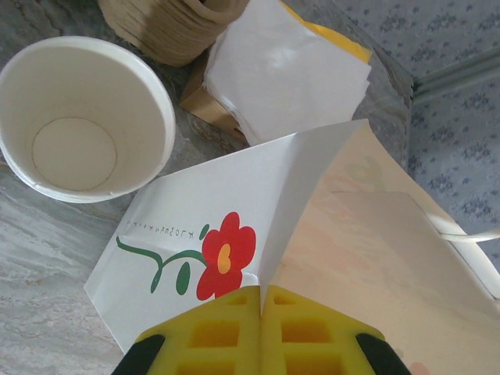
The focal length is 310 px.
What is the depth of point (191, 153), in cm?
36.3
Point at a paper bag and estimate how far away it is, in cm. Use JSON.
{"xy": [242, 210], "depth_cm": 13.0}
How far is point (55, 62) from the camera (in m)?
0.167
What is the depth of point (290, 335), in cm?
7.1
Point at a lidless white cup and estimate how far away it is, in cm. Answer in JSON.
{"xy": [87, 117], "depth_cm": 25.1}
